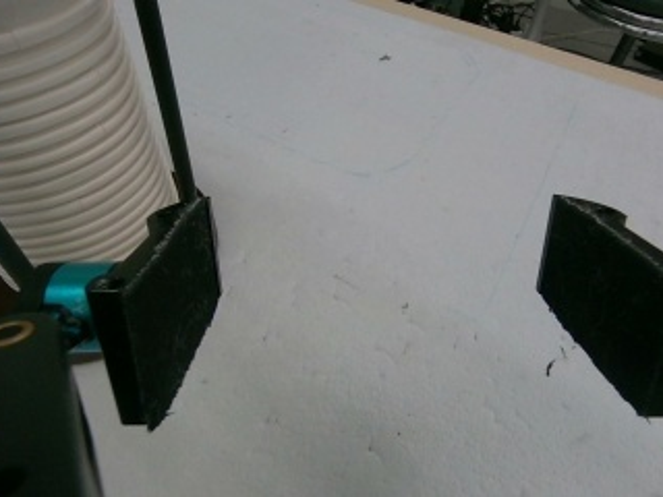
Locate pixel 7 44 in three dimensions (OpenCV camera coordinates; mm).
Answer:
(-75, -48, 106)

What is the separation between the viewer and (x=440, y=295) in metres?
0.20

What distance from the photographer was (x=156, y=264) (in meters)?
0.08

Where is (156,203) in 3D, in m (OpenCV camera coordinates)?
(-0.066, -0.017, 0.172)

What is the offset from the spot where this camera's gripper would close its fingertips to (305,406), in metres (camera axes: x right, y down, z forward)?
(-0.021, 0.052, 0.054)

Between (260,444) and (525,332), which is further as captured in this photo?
(525,332)

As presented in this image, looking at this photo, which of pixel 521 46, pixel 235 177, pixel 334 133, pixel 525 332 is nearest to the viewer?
pixel 525 332

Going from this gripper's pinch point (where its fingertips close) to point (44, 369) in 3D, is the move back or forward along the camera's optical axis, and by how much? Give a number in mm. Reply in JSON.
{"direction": "back", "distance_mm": 52}

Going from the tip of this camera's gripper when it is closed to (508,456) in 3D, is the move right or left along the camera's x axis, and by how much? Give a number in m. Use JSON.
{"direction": "right", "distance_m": 0.051}

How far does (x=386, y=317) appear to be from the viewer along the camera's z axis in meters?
0.19

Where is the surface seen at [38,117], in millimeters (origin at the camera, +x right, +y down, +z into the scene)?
(-78, -35, 121)

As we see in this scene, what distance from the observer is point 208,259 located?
10.5cm

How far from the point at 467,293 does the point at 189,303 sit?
14.1cm

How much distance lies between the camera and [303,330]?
187 millimetres

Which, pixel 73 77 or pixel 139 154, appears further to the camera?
pixel 139 154

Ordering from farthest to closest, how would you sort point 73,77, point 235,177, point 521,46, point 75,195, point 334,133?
point 521,46, point 334,133, point 235,177, point 75,195, point 73,77

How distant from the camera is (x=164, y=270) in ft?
0.27

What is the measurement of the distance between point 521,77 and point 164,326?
329 millimetres

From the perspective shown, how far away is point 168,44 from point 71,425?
0.34 meters

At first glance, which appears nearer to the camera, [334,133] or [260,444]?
[260,444]

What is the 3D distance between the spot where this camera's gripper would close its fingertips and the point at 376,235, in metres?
0.11

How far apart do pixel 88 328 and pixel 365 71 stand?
29.1 centimetres

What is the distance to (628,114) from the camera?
0.991 ft

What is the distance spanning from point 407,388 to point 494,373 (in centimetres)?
3.6

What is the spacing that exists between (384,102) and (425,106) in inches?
1.08

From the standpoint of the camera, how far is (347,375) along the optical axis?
17.5 centimetres

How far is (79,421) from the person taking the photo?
0.176 ft
